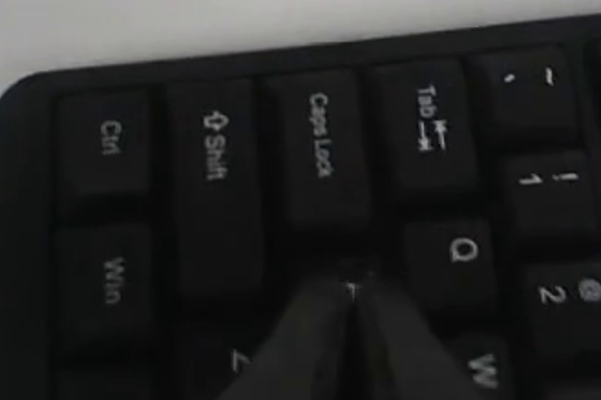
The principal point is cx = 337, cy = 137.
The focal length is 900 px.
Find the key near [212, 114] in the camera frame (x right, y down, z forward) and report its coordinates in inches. (-0.9, -0.2, 6.3)
